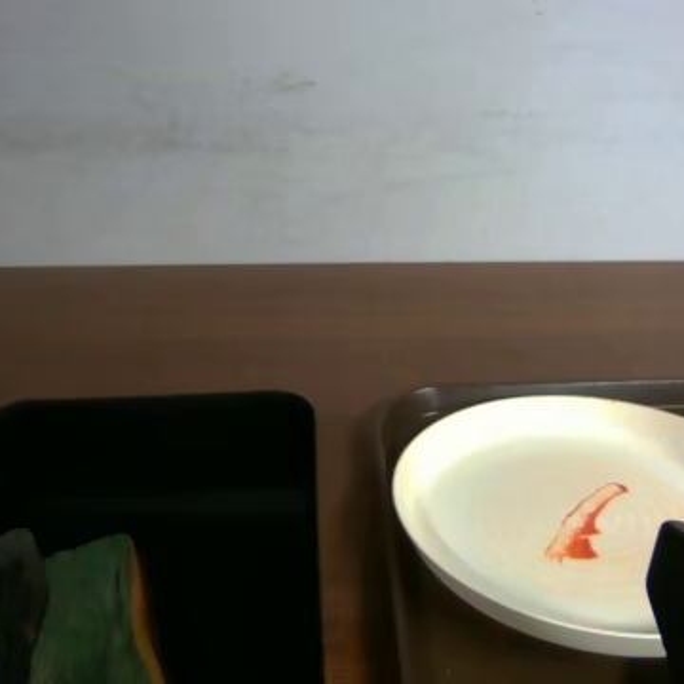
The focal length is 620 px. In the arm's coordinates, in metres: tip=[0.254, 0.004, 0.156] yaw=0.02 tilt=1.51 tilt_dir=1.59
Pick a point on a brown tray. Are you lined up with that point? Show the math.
Brown tray: pixel (456, 646)
Going straight down, the gripper lands: below the image
Offset right in the image ≈ 0.046 m
Offset up in the image ≈ 0.097 m
Image right, in the arm's axes = (cos(yaw), sin(yaw)) = (cos(0.02), sin(0.02)) = (1.000, 0.020)
Image up, in the arm's axes = (-sin(yaw), cos(yaw)) = (-0.020, 1.000)
Move = offset right × image right + offset up × image up = 0.046 × (1.000, 0.020) + 0.097 × (-0.020, 1.000) = (0.044, 0.098) m
Goal = tip + move = (0.254, 0.004) + (0.044, 0.098) = (0.298, 0.102) m
Length of the move = √(0.044² + 0.098²) = 0.107 m
Lined up (within 0.02 m)? 0.107 ≥ 0.02, so no
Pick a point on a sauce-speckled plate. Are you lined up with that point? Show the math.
Sauce-speckled plate: pixel (542, 483)
Going straight down, the gripper lands: below the image
Offset right in the image ≈ 0.102 m
Offset up in the image ≈ 0.182 m
Image right, in the arm's axes = (cos(yaw), sin(yaw)) = (cos(0.02), sin(0.02)) = (1.000, 0.020)
Image up, in the arm's axes = (-sin(yaw), cos(yaw)) = (-0.020, 1.000)
Move = offset right × image right + offset up × image up = 0.102 × (1.000, 0.020) + 0.182 × (-0.020, 1.000) = (0.098, 0.184) m
Goal = tip + move = (0.254, 0.004) + (0.098, 0.184) = (0.352, 0.188) m
Length of the move = √(0.098² + 0.184²) = 0.208 m
Lined up (within 0.02 m)? 0.208 ≥ 0.02, so no
